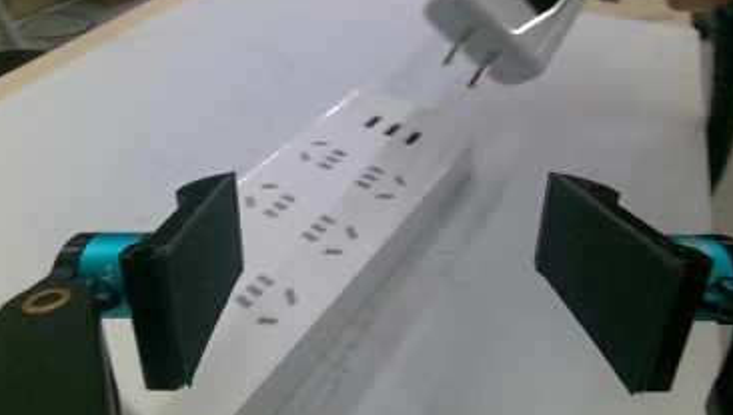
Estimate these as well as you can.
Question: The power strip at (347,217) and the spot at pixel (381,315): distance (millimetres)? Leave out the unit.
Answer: 49

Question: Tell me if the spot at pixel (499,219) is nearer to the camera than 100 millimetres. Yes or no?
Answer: no

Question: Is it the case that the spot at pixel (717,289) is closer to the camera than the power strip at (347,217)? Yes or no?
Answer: yes

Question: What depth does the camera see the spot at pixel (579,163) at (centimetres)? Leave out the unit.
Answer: 27.8

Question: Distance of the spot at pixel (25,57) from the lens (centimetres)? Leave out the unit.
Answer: 88.1

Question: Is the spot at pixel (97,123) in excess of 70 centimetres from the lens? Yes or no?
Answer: no

